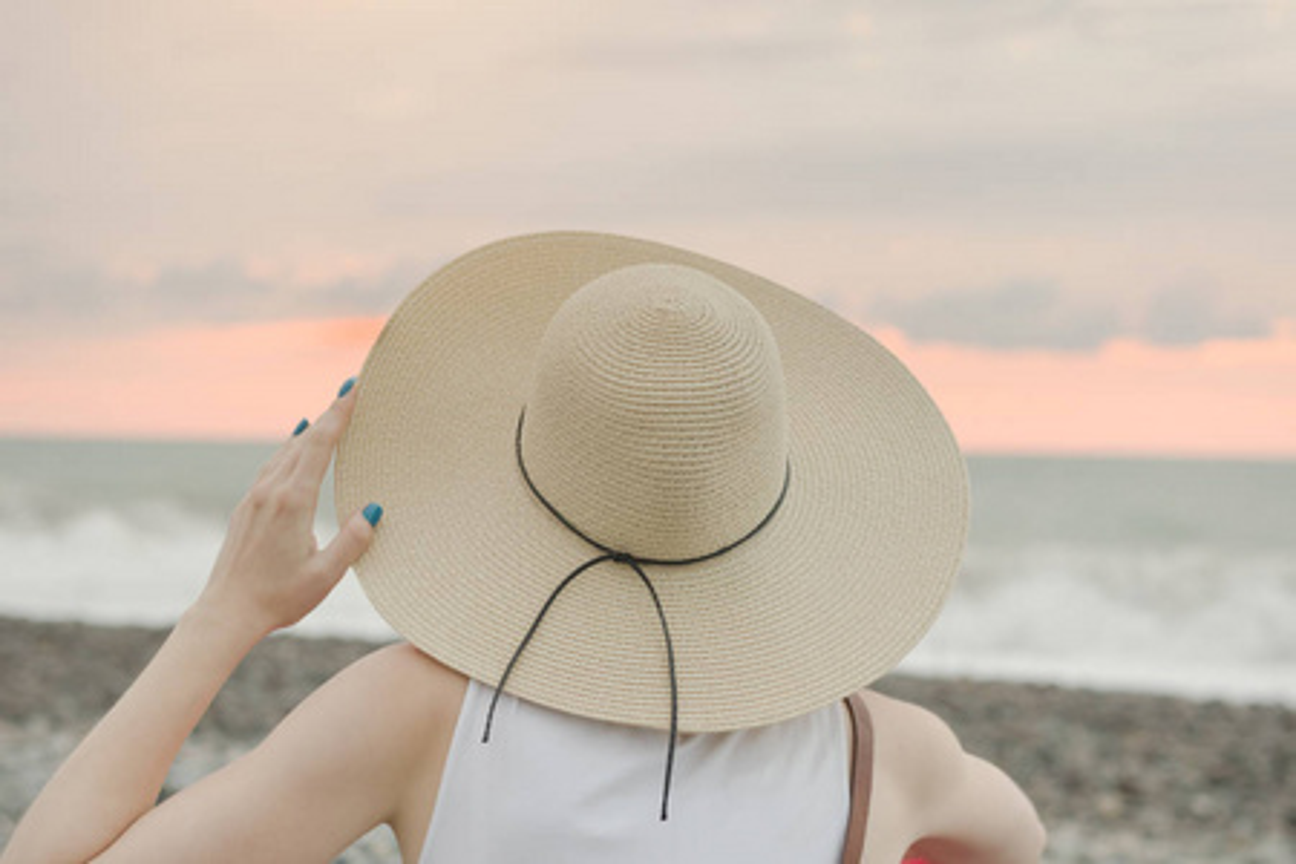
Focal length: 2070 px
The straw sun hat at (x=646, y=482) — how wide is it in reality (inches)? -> 17.1 in
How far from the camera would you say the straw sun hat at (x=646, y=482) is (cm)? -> 140.5 cm
